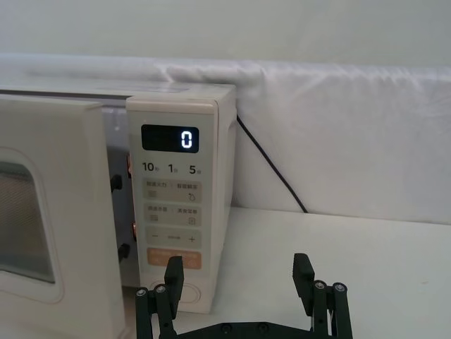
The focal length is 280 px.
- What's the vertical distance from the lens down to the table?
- It's 0.291 m up.
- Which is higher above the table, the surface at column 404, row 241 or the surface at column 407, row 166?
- It's the surface at column 407, row 166.
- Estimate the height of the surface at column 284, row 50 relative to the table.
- Its height is 0.329 m.
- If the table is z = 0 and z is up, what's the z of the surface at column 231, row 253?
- It's 0.000 m up.
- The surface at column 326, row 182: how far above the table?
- It's 0.075 m up.
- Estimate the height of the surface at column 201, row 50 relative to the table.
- Its height is 0.321 m.
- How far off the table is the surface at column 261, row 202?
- It's 0.016 m up.
